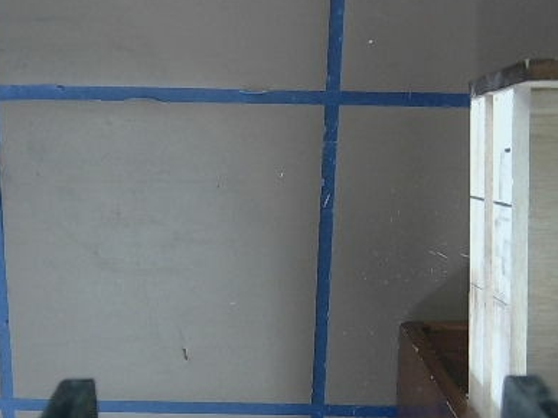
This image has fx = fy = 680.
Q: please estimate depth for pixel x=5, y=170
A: 47.4 cm
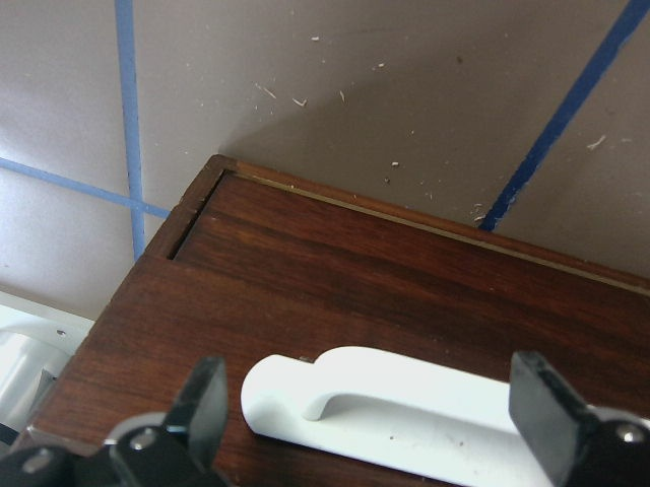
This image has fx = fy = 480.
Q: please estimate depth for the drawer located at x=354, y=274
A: 26.0 cm
